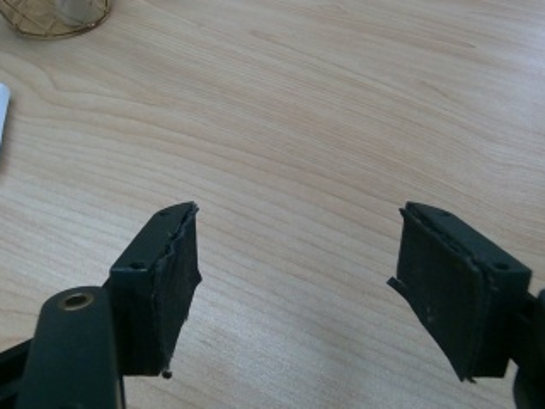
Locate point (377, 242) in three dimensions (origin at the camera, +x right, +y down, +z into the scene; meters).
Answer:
(0.046, 0.017, 0.162)

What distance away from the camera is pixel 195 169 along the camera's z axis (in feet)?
0.594

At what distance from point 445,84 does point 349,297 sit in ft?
0.511

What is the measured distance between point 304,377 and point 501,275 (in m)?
0.085

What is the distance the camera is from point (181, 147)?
0.189m

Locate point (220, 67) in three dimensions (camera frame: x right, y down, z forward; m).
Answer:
(-0.032, -0.085, 0.228)

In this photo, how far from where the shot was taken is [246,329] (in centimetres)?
13.8

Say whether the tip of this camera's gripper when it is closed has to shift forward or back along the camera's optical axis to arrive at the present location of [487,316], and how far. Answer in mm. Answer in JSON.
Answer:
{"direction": "back", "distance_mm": 44}

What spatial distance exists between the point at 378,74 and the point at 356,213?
0.108m

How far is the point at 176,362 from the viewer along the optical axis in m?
0.131

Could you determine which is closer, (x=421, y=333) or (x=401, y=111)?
(x=421, y=333)

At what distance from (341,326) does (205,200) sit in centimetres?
8.1

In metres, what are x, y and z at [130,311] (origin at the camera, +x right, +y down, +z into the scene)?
(-0.027, 0.020, 0.070)

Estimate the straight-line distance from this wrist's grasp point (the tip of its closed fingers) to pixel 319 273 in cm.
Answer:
4.8

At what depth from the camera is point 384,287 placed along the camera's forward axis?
0.151m

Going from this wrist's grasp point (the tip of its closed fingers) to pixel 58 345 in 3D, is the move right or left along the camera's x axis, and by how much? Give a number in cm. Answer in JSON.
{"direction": "left", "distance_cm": 4.0}

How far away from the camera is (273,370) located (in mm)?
131

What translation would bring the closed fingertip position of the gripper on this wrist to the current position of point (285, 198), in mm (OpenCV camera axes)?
(-1, -9, 61)

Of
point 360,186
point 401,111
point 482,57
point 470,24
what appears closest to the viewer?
point 360,186

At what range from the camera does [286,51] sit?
0.786 feet

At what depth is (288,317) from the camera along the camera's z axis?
0.466ft

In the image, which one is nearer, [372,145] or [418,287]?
[418,287]

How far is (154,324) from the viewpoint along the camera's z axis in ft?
0.234

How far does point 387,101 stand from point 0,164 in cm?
20.7

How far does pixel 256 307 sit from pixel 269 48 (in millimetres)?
172

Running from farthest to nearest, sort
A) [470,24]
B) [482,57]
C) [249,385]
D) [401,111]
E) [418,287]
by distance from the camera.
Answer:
[470,24], [482,57], [401,111], [249,385], [418,287]

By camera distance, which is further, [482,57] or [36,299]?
[482,57]
